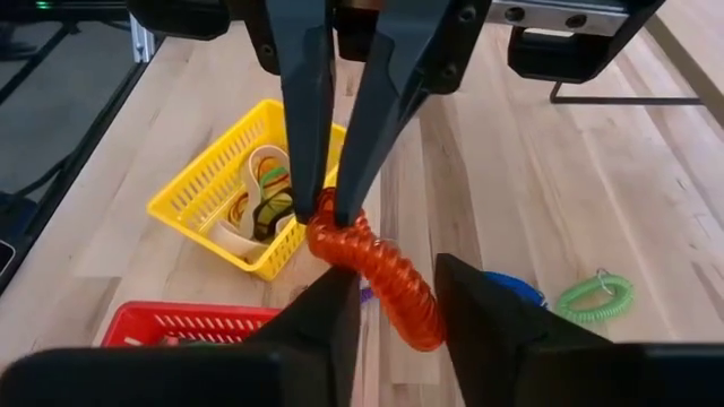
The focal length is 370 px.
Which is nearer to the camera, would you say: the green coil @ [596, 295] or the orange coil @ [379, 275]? The orange coil.
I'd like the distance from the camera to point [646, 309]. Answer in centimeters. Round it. 29 centimeters.
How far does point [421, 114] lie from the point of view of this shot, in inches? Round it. 17 inches.
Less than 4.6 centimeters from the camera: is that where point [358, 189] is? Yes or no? No.
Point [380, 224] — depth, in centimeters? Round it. 34 centimeters.
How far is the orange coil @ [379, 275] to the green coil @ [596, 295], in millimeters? 281 millimeters.
